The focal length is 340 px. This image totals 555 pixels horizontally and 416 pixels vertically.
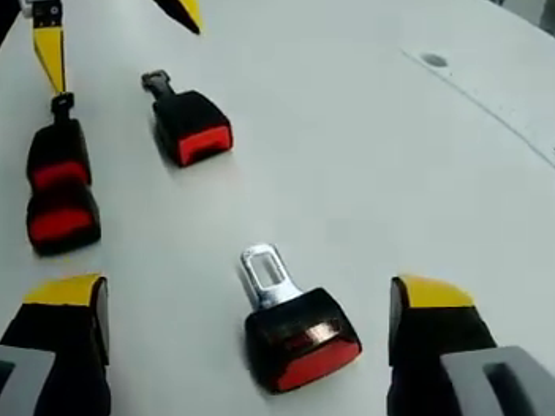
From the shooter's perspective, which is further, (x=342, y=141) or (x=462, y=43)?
(x=462, y=43)

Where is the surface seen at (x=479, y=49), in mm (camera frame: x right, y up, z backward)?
(375, 255, -473)

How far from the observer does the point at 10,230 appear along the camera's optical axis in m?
0.202

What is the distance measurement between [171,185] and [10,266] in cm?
14.3

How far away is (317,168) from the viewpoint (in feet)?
0.889

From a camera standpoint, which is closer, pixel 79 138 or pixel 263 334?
pixel 263 334

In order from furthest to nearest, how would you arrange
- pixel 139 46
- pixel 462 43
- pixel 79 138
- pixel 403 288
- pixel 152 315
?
pixel 462 43
pixel 139 46
pixel 79 138
pixel 152 315
pixel 403 288

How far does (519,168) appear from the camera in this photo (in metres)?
0.287

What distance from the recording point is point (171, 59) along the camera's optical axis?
14.69 inches

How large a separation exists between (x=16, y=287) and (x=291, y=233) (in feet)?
0.649

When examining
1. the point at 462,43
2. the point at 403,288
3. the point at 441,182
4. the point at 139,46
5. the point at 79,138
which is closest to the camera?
the point at 403,288

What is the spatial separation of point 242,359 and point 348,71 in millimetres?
336

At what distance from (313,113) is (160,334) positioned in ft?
0.792

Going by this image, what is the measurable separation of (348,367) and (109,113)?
1.006ft

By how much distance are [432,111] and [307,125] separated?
6.03 inches

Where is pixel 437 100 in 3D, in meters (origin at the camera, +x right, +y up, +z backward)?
(0.194, 0.117, -0.353)

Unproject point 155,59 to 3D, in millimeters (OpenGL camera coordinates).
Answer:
(-152, 184, -371)

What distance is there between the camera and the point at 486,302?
0.199 m

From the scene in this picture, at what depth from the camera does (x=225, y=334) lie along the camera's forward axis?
184mm

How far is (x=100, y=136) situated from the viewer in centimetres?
27.6

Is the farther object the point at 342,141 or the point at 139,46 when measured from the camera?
the point at 139,46

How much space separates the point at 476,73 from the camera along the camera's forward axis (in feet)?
1.344

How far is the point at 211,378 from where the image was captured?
0.166m
